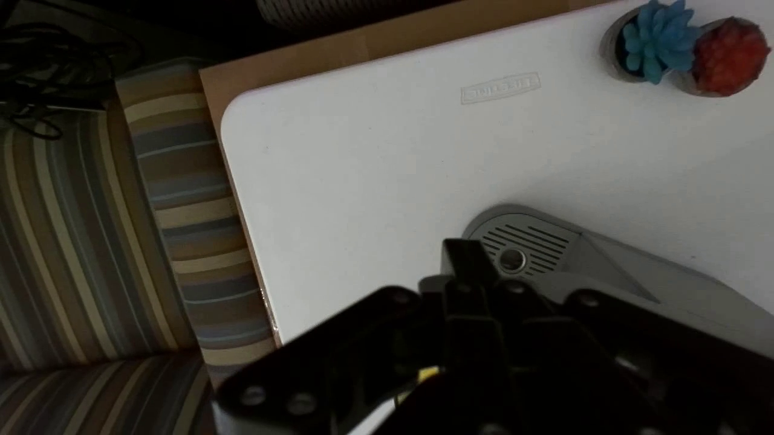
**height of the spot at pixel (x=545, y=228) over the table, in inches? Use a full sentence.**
Measured up from the table, the spot at pixel (x=545, y=228) is at 0.6 inches.

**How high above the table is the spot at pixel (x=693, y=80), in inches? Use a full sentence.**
Measured up from the table, the spot at pixel (x=693, y=80) is at 2.2 inches.

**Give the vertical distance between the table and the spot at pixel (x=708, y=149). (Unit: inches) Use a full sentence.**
The spot at pixel (x=708, y=149) is 0.0 inches above the table.

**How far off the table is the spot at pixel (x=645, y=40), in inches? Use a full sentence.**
Measured up from the table, the spot at pixel (x=645, y=40) is at 2.5 inches.

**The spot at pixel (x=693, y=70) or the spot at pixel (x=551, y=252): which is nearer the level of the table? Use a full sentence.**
The one that's lower is the spot at pixel (x=551, y=252).

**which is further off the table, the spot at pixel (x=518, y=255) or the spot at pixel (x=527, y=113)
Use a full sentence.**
The one that's higher is the spot at pixel (x=518, y=255).

